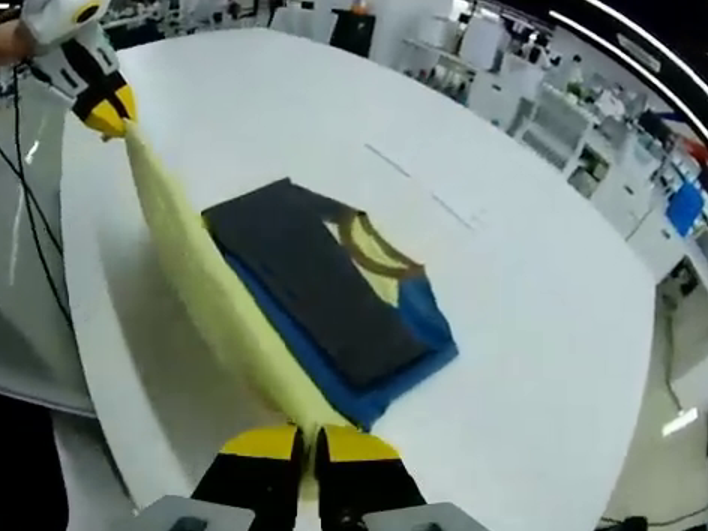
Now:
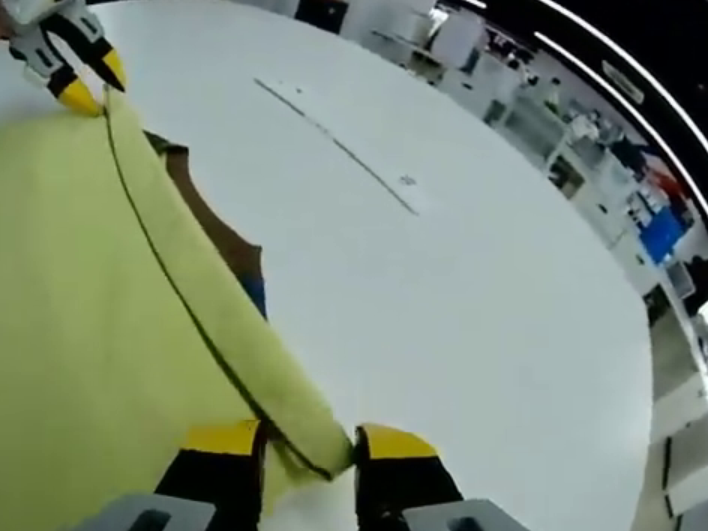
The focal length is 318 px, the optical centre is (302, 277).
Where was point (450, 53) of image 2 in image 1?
[477, 56]
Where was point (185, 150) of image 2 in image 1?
[367, 215]
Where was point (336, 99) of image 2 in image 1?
[421, 156]
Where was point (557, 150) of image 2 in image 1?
[583, 139]
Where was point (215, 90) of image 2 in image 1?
[350, 161]
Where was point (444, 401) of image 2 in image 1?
[507, 327]
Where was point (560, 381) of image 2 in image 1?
[568, 323]
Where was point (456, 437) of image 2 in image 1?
[514, 342]
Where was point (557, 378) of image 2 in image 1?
[565, 321]
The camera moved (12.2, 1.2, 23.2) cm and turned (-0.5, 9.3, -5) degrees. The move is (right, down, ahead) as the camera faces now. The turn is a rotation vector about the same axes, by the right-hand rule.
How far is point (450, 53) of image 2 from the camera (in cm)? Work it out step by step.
Same point in image 1: (477, 56)
Lens distortion: too large to triangulate
Depth by eye ≈ 165.7 cm
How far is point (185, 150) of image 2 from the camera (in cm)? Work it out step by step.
Same point in image 1: (367, 215)
Lens distortion: too large to triangulate
Depth by eye ≈ 22.6 cm
